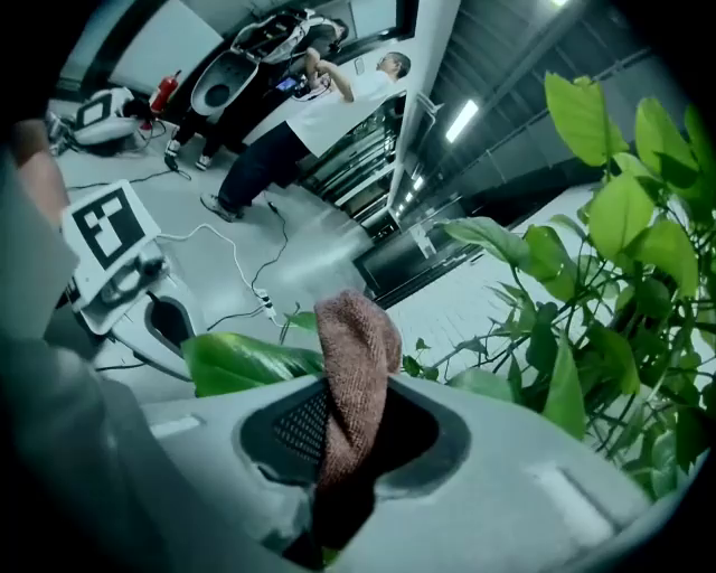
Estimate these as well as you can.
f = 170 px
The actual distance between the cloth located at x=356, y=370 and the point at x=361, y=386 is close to 8 mm.
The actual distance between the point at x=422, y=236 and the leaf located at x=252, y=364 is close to 3230 mm.
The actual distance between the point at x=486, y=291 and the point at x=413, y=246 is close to 2190 mm.
